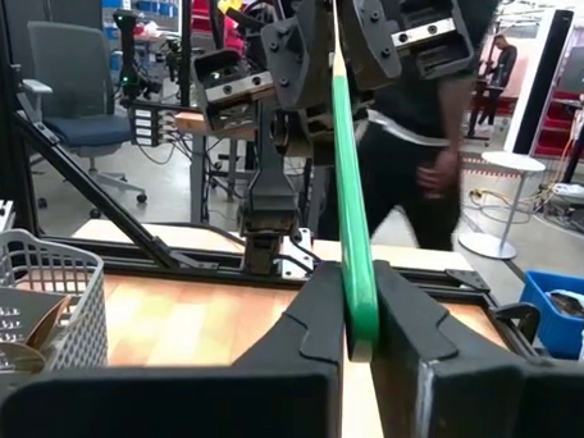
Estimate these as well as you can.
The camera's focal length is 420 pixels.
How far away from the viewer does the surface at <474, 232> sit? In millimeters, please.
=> It's about 3172 mm away.
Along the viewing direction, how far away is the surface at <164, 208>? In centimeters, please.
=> Its depth is about 277.4 cm.
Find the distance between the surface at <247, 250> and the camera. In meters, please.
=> Approximately 0.660 m.
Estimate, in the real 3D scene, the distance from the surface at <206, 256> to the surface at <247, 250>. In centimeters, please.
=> Roughly 9.9 cm in a straight line.
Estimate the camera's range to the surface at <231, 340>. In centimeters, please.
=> That's 55.2 cm.
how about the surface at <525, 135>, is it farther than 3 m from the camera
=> No
